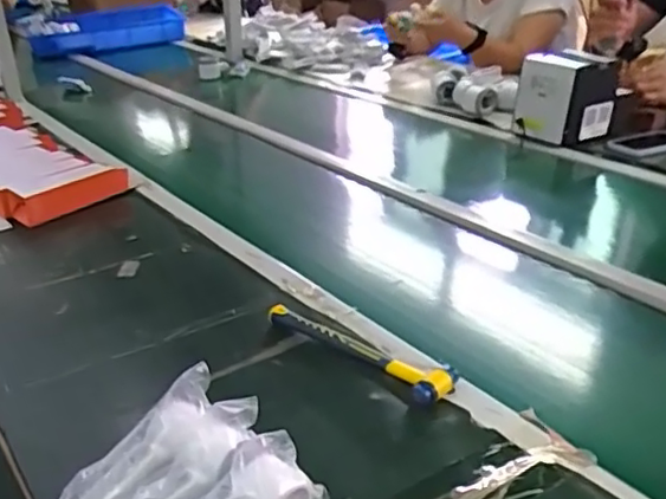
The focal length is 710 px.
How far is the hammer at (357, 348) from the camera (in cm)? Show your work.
Edge pixels: (270, 321), (452, 392)
Real size across the view ≈ 22.0 cm
Size in the image = √((452 - 270)² + (392 - 321)²) = 195 px
Distance from the camera = focal length · real size / size in the image = 710 · 22.0 / 195 = 80.1 cm
